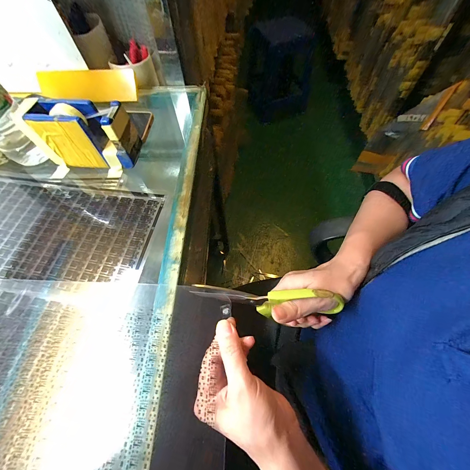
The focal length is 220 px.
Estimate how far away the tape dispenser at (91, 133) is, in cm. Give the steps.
Opposite edges: (23, 119), (135, 124)
Physical size across the view: about 16.1 cm
Size in pixels = sqrt((135 - 23)^2 + (124 - 119)^2) = 112 px
Distance = focal length * physical size / size in pixels = 220 * 16.1 / 112 = 31.6 cm
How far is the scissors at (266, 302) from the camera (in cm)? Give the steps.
Opposite edges: (193, 292), (343, 299)
Physical size across the view: about 16.7 cm
Size in pixels = sqrt((343 - 193)^2 + (299 - 292)^2) = 150 px
Distance = focal length * physical size / size in pixels = 220 * 16.7 / 150 = 24.5 cm
